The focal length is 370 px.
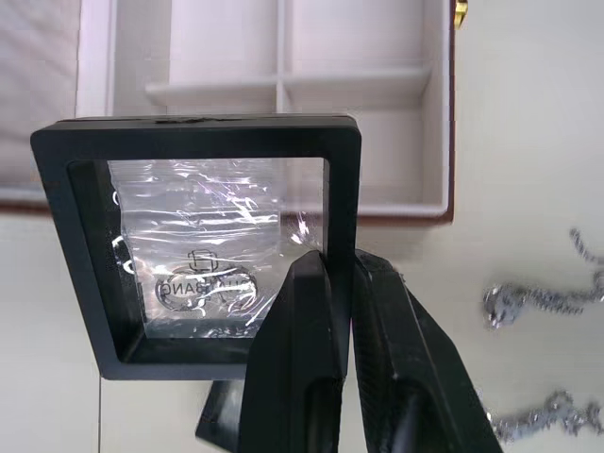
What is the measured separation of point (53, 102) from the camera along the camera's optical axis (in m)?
0.193

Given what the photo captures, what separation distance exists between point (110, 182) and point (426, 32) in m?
0.175

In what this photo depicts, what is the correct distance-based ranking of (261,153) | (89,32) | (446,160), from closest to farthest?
1. (261,153)
2. (446,160)
3. (89,32)

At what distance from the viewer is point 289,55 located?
0.723 ft

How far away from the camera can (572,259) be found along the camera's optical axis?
0.201m

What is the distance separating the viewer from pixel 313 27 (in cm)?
22.0

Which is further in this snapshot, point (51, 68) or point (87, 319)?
point (51, 68)

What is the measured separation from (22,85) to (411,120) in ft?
0.655

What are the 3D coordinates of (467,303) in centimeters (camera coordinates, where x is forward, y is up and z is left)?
(20.8, -4.4, -9.2)

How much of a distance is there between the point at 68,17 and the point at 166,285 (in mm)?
185

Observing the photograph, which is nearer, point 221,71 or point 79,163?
point 79,163

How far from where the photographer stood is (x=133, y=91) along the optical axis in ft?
0.696

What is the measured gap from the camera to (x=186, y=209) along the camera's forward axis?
3.91 inches

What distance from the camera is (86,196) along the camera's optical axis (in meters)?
0.086

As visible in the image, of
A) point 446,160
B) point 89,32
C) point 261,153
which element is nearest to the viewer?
point 261,153

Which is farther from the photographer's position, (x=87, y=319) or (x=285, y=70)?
(x=285, y=70)

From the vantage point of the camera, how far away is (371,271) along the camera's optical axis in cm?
8.4

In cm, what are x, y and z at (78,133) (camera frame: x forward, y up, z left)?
(7.6, 1.9, 4.6)

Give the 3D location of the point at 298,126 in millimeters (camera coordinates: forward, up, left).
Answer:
(78, 20, 1)

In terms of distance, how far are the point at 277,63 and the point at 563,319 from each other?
0.702 ft

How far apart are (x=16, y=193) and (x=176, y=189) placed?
123mm

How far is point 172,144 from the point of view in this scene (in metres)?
0.078
